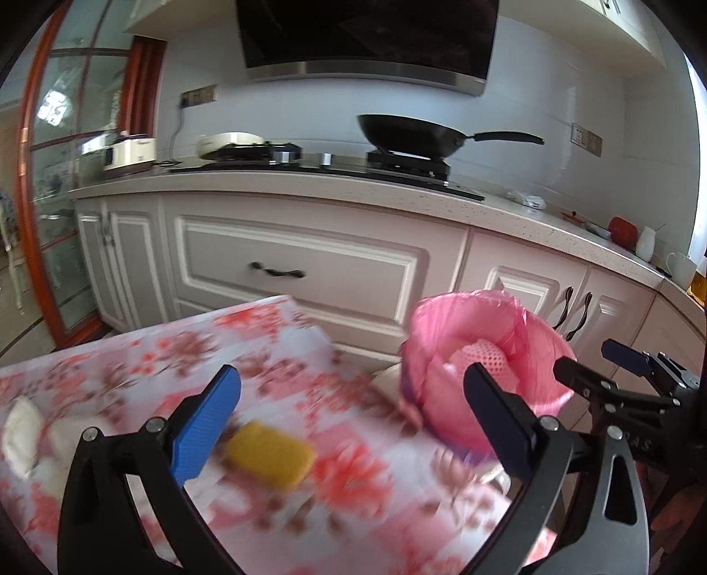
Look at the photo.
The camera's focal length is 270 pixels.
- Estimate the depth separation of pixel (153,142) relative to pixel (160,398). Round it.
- about 66 cm
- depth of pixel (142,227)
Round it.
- about 62 cm
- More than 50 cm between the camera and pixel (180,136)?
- yes
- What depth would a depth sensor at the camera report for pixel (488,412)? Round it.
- about 9 cm
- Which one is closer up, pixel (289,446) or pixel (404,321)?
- pixel (289,446)
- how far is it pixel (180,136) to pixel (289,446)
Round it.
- about 150 cm
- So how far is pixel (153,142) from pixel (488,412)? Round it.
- about 149 cm
